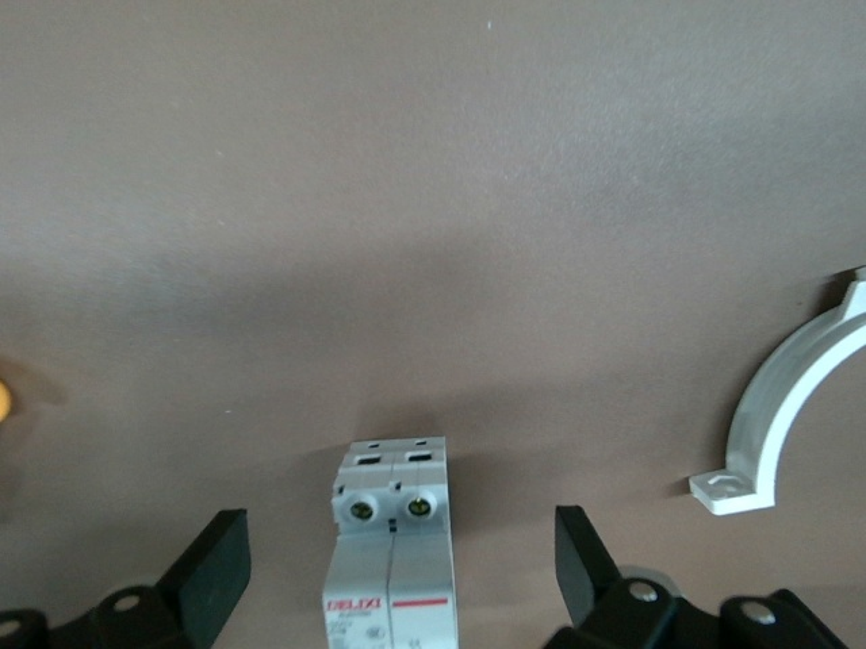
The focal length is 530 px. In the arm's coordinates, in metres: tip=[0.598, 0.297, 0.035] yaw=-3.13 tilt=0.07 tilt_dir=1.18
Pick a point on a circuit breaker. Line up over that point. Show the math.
Circuit breaker: at (390, 559)
Where the gripper would land: (401, 517)
Error right in the picture ≈ -0.003 m
Error up in the picture ≈ -0.008 m
Picture right, in the arm's axes = (cos(yaw), sin(yaw)) = (cos(-3.13), sin(-3.13)) = (-1.000, -0.012)
Picture up, in the arm's axes = (-sin(yaw), cos(yaw)) = (0.012, -1.000)
Move = error right × picture right + error up × picture up = -0.003 × (-1.000, -0.012) + (-0.008) × (0.012, -1.000) = (0.003, 0.008) m
Target = tip + move = (0.598, 0.297) + (0.003, 0.008) = (0.601, 0.305) m
Length of the move = √(0.003² + 0.008²) = 0.009 m
Lined up before moving (within 0.02 m)? 0.009 < 0.02, so yes
